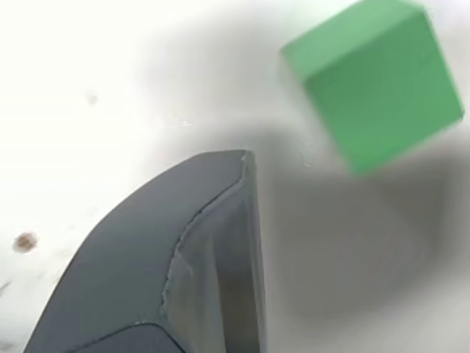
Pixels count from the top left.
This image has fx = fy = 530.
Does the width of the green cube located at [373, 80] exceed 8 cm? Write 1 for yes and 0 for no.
0
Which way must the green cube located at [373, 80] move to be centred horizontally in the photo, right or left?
Left.
